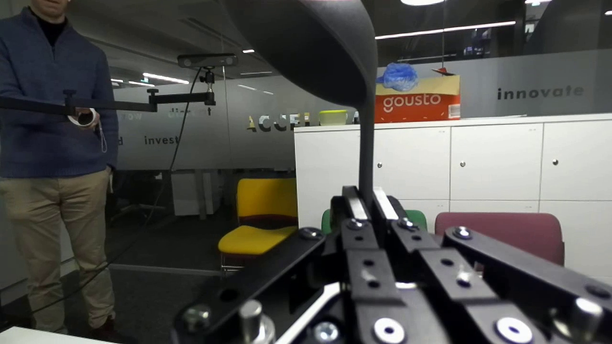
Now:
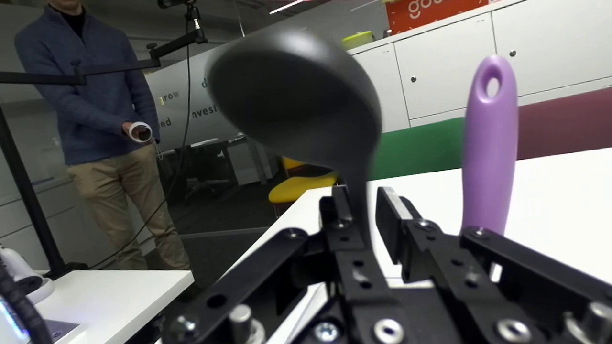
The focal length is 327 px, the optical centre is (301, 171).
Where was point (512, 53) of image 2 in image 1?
[462, 164]
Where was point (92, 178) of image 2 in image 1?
[28, 199]
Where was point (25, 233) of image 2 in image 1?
out of view
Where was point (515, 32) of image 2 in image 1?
[467, 147]
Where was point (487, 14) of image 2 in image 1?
[447, 127]
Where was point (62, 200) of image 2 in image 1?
out of view
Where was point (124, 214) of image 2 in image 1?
[53, 242]
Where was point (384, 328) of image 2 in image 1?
on the gripper
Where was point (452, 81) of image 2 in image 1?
[411, 175]
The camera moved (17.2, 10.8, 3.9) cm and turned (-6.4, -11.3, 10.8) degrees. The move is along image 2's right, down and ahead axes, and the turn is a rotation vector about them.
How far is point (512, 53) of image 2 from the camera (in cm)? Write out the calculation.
Match in image 1: (462, 164)
Lens distortion: small
Corrected for the turn = (462, 164) rotated by (6.4, 11.3, -10.8) degrees = (546, 83)
Disparity in x = 546 - 512 = 34 px
Pixels from centre = 546 - 301 = 245 px
Depth = (focal length * move right - pixels from centre * move ahead) / disparity = (327 * 17.2 - 245 * 3.9) / 34 = (5624.4 - 955.5) / 34 = 4668.9 / 34 = 137.3 cm
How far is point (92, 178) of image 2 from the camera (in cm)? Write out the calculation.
Match in image 1: (28, 199)
Lens distortion: small
Corrected for the turn = (28, 199) rotated by (6.4, 11.3, -10.8) degrees = (130, 200)
Disparity in x = 130 - 92 = 38 px
Pixels from centre = 130 - 301 = -171 px
Depth = (focal length * move right - pixels from centre * move ahead) / disparity = (327 * 17.2 - (-171) * 3.9) / 38 = (5624.4 - (-666.9)) / 38 = 6291.3 / 38 = 165.6 cm
